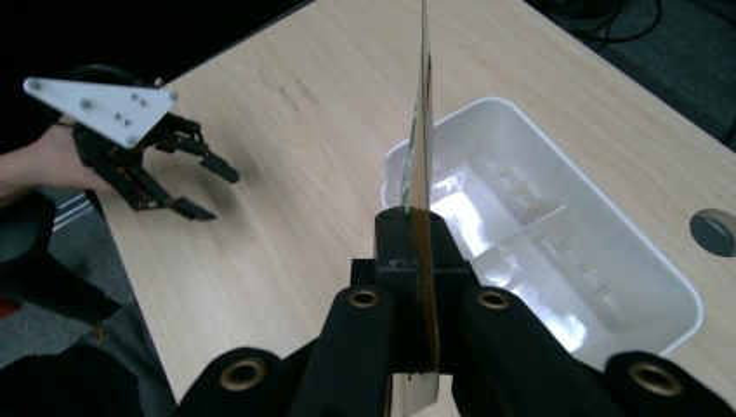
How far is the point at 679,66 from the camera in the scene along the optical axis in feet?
3.96

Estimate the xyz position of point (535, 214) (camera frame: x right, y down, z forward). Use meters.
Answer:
(0.167, 0.006, 0.374)

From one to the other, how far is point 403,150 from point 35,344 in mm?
1332

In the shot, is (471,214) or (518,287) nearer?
(518,287)

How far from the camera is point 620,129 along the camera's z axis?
416 millimetres

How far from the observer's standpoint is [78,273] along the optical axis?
1.17 metres

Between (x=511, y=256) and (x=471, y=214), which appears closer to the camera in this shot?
(x=511, y=256)

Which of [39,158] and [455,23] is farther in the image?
[455,23]

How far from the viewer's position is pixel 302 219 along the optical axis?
41.7 cm

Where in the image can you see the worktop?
(287,261)

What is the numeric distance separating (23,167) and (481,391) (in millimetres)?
458

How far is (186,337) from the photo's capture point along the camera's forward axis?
14.97 inches

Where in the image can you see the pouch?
[420,148]

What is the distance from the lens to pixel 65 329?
110.3 cm

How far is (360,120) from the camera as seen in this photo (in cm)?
46.1

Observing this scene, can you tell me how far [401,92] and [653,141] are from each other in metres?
0.28

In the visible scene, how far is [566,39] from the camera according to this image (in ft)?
1.55

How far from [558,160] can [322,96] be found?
293 millimetres

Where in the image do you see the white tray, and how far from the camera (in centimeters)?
(660, 287), 28.1 centimeters

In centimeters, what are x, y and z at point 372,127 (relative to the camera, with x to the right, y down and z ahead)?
(0.6, -9.7, 45.4)
